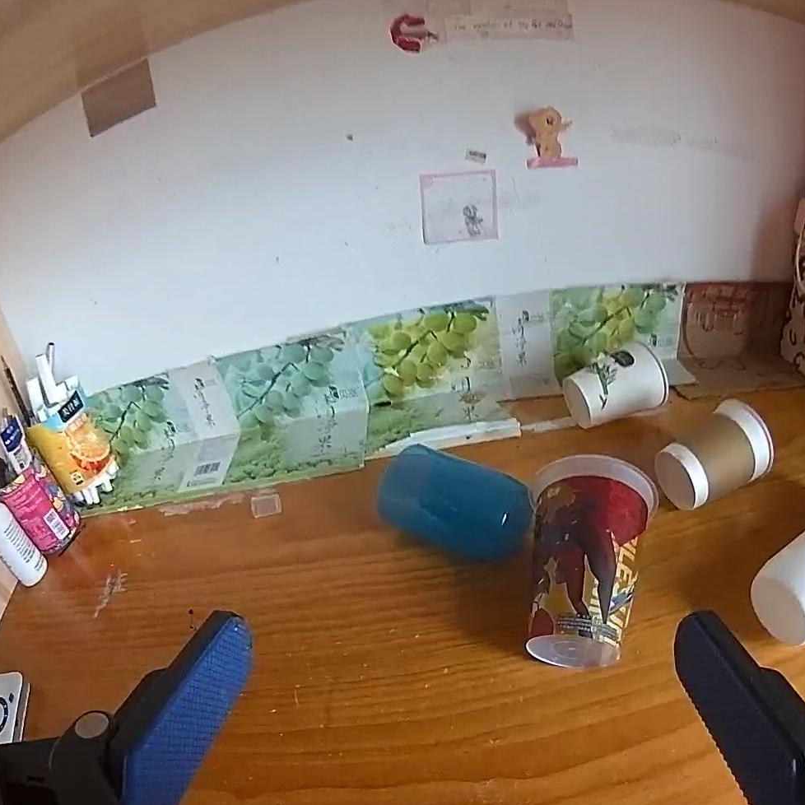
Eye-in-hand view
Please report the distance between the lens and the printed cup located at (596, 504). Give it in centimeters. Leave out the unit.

29

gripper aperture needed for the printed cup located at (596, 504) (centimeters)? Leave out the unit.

6

